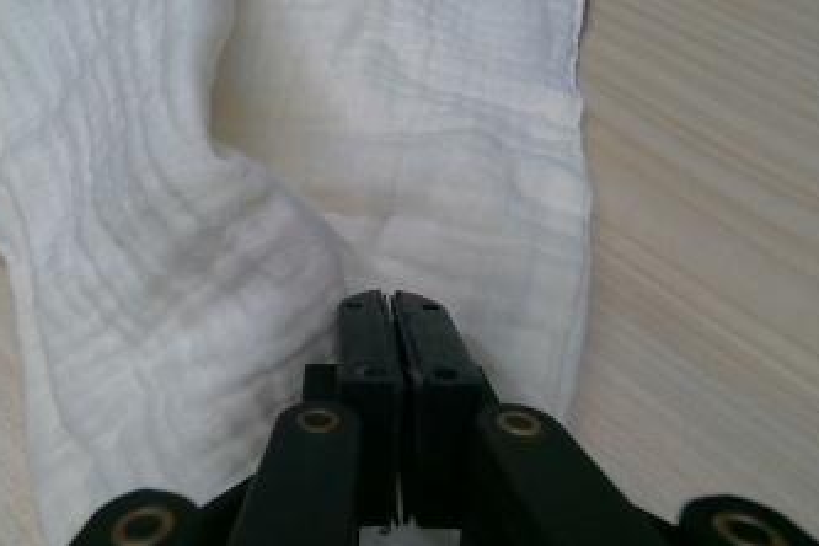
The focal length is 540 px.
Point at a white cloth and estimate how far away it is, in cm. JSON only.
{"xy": [163, 239], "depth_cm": 10.6}
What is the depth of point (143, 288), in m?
0.101
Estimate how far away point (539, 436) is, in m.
0.067
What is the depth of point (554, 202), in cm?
13.4
